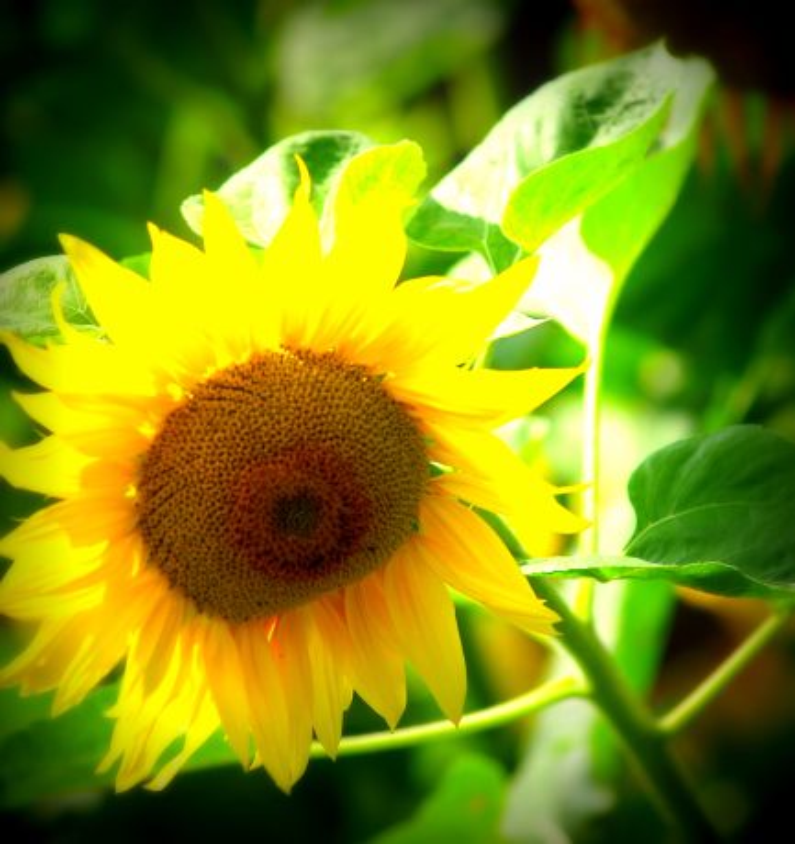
From the camera, how far is the green leaf located at 553,155?

635 mm

Can you see whether the yellow petal located at 480,391 or the green stem located at 465,723 is farther from the camera?

The green stem

Depth reading at the sunlit leaf located at 619,219?

682 mm

Distance of the flower disk florets located at 279,483 from the lens?

602 mm

How far away from the viewer does pixel 307,529 sit?

612 mm

What's the camera's distance to pixel 33,591?

600 mm

So how far away from us is pixel 177,692 in this picture?

623 mm

Give the depth of pixel 382,644 relative to the camera.

619 mm

